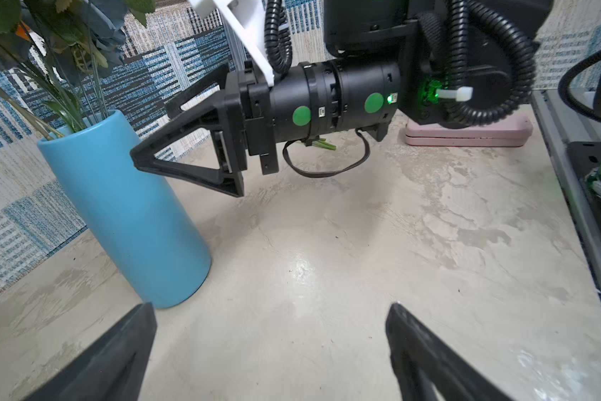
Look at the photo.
Input: Vertical direction only, in the image: which way is the pink case at column 507, row 133 from the blue vase, up or down?
Output: up
Input: Pretend the robot grabs the blue vase and brings it to the pink case at column 507, row 133. Does the gripper carry it left or right in the frame?
Output: right
Input: The pink case at column 507, row 133 stays put while the blue vase is moved to it. Is that move closer to the camera or farther from the camera?
Output: farther
